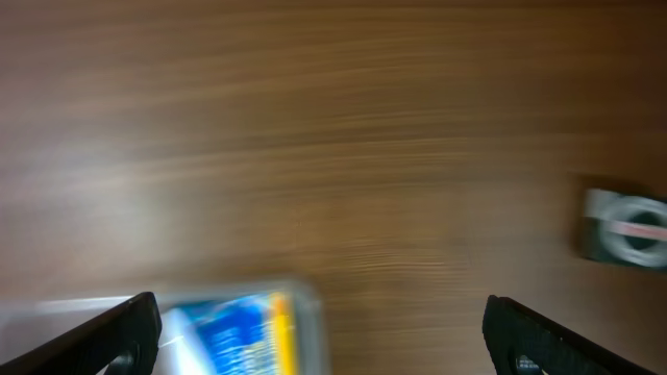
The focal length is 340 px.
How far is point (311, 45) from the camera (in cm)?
31.9
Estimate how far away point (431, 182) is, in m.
0.310
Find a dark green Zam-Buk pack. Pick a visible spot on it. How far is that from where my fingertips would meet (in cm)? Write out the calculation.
Where the fingertips would meet: pixel (329, 310), depth ≈ 9.5 cm
Dark green Zam-Buk pack: pixel (626, 218), depth ≈ 28.2 cm
Ahead = object depth - fingertip depth = 28.2 - 9.5 = 18.7 cm
Right of the fingertips ≈ 25.0 cm
Down from the fingertips ≈ -0.8 cm
Straight-line distance = sqrt(ahead^2 + right^2 + down^2) = sqrt(18.7^2 + 25.0^2 + (-0.8)^2) = 31.2 cm
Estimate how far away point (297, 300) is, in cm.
30.4
